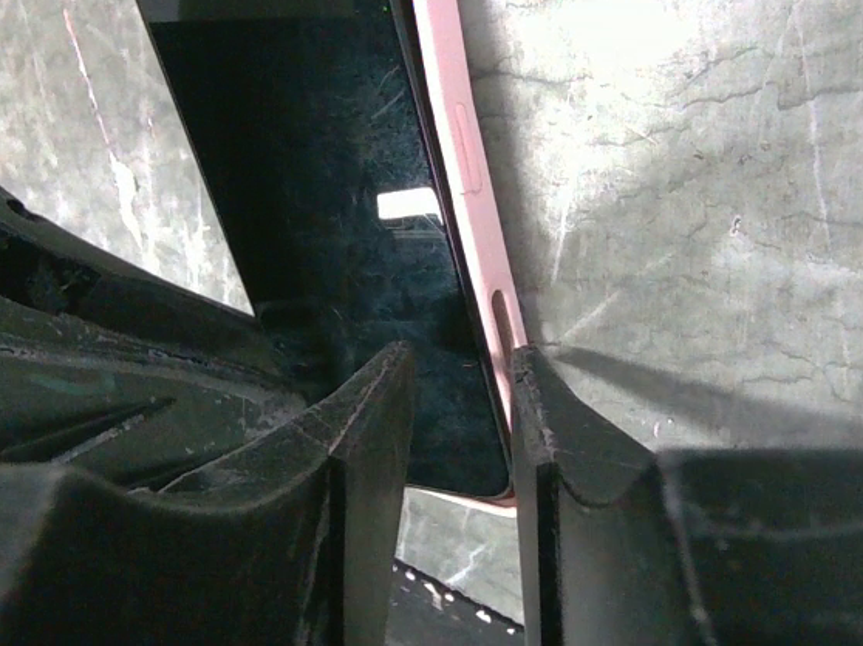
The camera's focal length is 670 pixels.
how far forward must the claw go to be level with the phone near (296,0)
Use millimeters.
It's 43 millimeters.

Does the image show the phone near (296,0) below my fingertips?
No.

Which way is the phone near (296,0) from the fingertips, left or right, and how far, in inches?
Maybe 1.3 inches left.

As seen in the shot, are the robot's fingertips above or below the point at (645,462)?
In the shot, the robot's fingertips are above the point at (645,462).

